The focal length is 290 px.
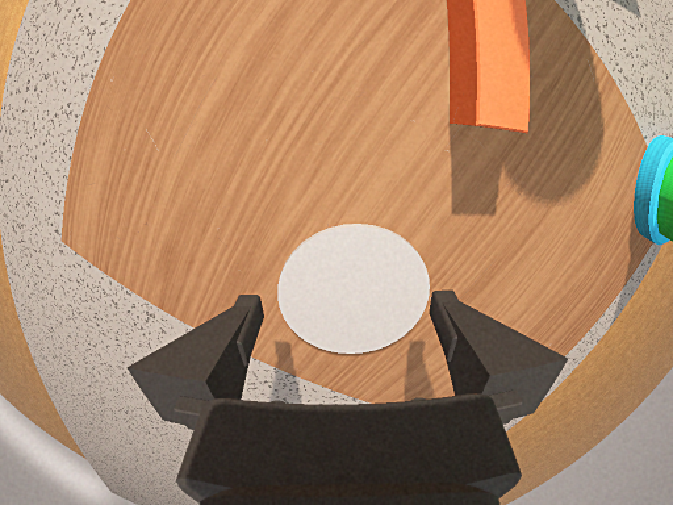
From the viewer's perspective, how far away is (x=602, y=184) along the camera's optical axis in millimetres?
135

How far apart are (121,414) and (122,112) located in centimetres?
32.6

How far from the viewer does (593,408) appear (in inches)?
60.90

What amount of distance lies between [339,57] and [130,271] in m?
0.17

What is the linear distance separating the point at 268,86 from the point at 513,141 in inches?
4.95

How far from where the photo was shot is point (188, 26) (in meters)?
0.10

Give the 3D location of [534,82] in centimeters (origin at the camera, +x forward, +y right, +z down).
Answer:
(11.2, 10.5, -9.0)

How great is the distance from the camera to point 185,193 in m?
0.14

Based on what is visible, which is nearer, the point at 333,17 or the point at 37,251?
the point at 333,17

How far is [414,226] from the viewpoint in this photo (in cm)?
14.8

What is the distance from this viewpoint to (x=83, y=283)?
16.2 centimetres

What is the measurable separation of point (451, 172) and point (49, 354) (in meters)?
0.42

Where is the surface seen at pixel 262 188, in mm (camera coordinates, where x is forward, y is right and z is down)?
(138, -36, -31)

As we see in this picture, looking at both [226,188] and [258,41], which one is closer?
[258,41]

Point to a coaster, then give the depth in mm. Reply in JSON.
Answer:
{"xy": [352, 288], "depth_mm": 159}

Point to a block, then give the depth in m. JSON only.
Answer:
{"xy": [489, 63], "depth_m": 0.086}

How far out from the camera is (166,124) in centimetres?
12.1

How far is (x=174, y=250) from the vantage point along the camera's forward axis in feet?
0.50

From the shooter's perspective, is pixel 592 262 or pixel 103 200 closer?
pixel 103 200
